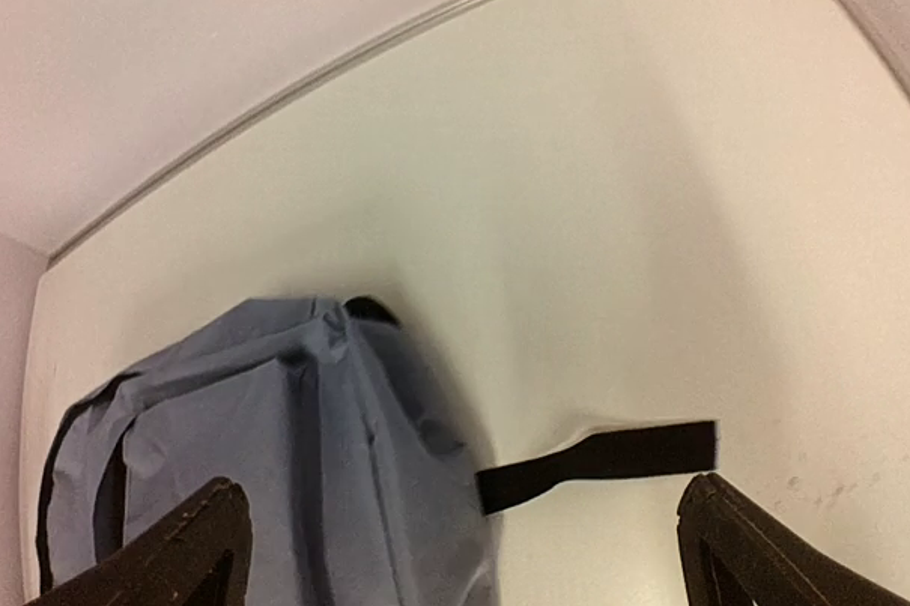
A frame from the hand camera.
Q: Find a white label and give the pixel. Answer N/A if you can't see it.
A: N/A
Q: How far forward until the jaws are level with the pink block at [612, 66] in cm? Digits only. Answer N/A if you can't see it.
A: N/A
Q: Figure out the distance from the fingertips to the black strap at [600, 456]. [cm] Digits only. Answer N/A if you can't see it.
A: 17.4
